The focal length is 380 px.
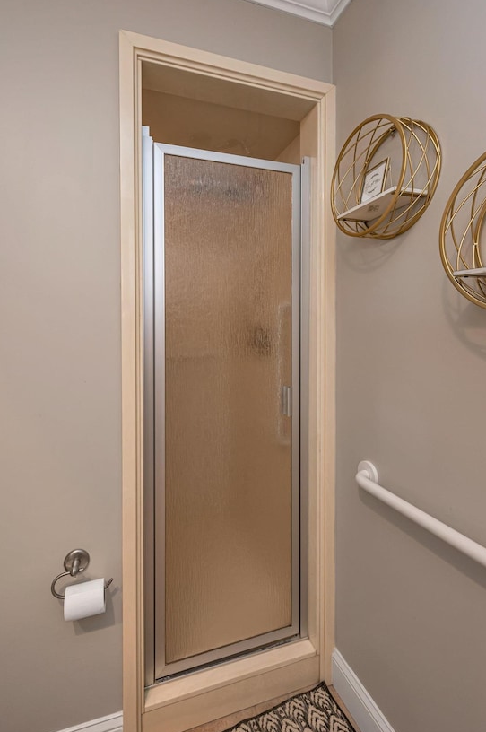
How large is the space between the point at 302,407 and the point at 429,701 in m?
0.86

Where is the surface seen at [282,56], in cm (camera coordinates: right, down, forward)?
(13, -105, 123)

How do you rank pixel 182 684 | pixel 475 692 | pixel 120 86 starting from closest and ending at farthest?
1. pixel 475 692
2. pixel 120 86
3. pixel 182 684

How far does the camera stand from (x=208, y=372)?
4.25ft

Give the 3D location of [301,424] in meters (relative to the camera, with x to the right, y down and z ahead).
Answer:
(0.22, 0.22, 1.43)

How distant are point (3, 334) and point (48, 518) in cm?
54

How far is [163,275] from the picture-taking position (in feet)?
3.95

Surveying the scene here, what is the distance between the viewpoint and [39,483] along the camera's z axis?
1.07 metres

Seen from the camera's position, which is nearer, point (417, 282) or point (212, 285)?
point (417, 282)

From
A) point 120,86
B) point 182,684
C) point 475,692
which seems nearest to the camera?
point 475,692

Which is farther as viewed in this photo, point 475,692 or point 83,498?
point 83,498

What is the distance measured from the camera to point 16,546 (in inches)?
41.5

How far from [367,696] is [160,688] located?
663 millimetres

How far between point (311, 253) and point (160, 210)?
1.81 ft

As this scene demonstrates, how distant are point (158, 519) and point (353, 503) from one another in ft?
2.15

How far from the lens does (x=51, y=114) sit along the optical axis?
39.5 inches

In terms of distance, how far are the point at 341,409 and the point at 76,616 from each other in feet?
3.29

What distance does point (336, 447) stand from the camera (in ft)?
4.57

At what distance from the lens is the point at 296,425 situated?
143cm

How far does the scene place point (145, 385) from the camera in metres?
1.21

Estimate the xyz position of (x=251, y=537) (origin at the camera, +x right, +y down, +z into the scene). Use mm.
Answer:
(30, 628, 1416)

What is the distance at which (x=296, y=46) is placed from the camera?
1.24m

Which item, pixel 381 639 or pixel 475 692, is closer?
pixel 475 692
